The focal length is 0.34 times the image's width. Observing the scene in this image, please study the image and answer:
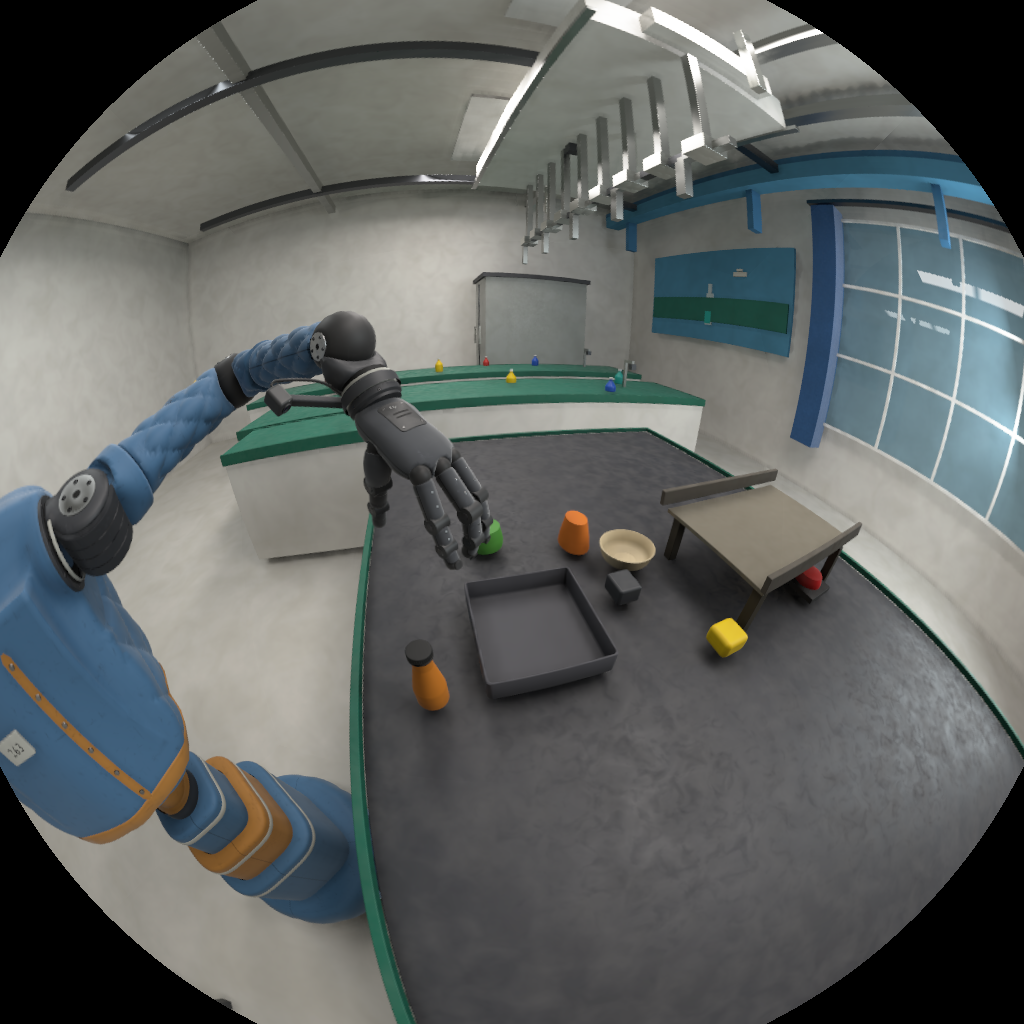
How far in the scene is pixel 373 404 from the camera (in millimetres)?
301

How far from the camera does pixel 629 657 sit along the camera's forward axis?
1.731 ft

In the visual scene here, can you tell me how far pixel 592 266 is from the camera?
5.438 metres

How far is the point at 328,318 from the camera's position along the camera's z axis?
0.900 feet

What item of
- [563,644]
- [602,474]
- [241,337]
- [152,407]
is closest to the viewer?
[563,644]

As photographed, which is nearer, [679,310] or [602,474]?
[602,474]

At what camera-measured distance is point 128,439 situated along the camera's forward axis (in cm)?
23.0

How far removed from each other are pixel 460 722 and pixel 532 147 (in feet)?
13.966

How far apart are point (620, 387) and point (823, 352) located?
249.3 centimetres

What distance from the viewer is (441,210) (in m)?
4.286

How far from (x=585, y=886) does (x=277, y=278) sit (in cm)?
723.5

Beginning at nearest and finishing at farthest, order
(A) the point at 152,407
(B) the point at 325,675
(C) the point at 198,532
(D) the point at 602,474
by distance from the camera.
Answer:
1. (D) the point at 602,474
2. (B) the point at 325,675
3. (C) the point at 198,532
4. (A) the point at 152,407

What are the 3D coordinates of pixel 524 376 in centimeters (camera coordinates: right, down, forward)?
(15.6, -169.2, 407.6)

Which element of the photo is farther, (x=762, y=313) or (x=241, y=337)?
(x=241, y=337)

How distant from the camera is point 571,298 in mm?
4835

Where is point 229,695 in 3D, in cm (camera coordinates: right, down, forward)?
(-139.2, 90.4, 111.9)

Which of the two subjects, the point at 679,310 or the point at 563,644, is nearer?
the point at 563,644

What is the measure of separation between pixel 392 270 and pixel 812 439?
6656 mm

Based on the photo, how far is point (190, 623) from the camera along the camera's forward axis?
1.437 metres

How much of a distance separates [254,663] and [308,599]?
540 mm

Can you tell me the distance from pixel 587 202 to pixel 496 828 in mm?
3508

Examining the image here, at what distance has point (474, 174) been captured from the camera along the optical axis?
11.714 feet

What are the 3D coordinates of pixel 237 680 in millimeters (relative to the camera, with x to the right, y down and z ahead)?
(-1391, 854, 1206)
